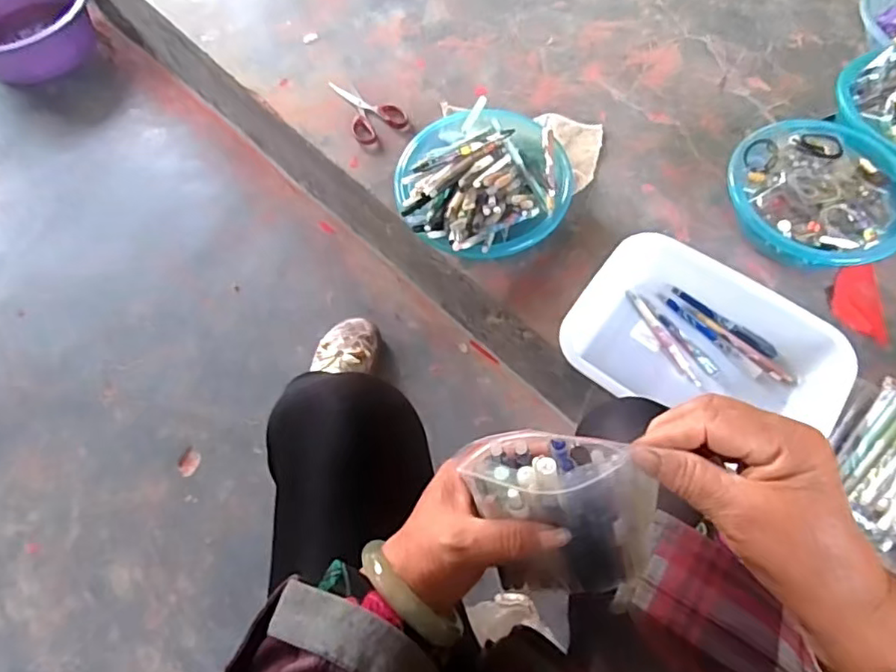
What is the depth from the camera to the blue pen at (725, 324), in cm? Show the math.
Opposite edges: (673, 287), (777, 355)
True size parallel to the image plane ≈ 15.4 cm
Apparent size = sqrt((777 - 673)^2 + (355 - 287)^2) = 124 px
Focal length ≈ 600 px
Distance from the camera = focal length * true size / apparent size = 600 * 15.4 / 124 = 74.5 cm
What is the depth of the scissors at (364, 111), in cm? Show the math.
Opposite edges: (332, 83), (365, 147)
True size parallel to the image plane ≈ 11.2 cm
Apparent size = sqrt((365 - 332)^2 + (147 - 83)^2) = 72 px
Distance from the camera = focal length * true size / apparent size = 600 * 11.2 / 72 = 93.3 cm
